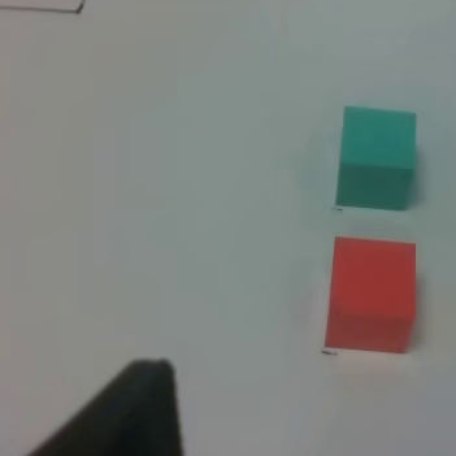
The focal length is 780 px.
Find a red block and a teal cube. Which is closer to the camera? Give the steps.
Red block: at (373, 270), depth ≈ 37.3 cm
Teal cube: at (376, 176), depth ≈ 41.9 cm
Comparison: 37.3 < 41.9
Closer: red block
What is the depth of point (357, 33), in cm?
53.9
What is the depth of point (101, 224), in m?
0.424
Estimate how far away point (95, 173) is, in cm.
44.5
